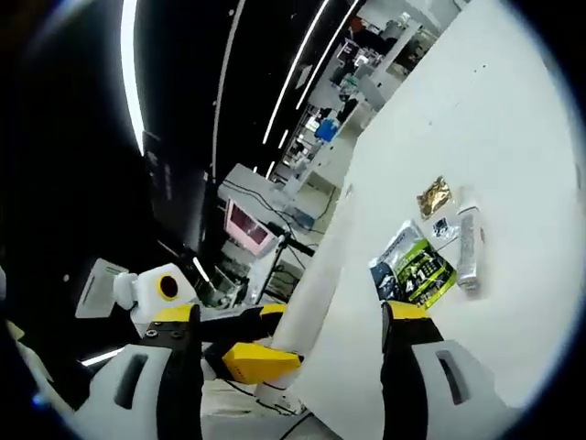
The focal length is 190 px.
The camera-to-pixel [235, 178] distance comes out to 4.77 metres.
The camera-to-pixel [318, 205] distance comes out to 3.88 metres.
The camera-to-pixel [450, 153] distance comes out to 0.24 metres.
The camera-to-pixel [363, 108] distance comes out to 2.12 metres.
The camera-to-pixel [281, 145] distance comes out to 5.39 metres.
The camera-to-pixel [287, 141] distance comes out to 5.37 metres.
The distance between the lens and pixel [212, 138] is 3.32 metres.
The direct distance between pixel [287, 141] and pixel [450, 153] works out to 5.60 metres.
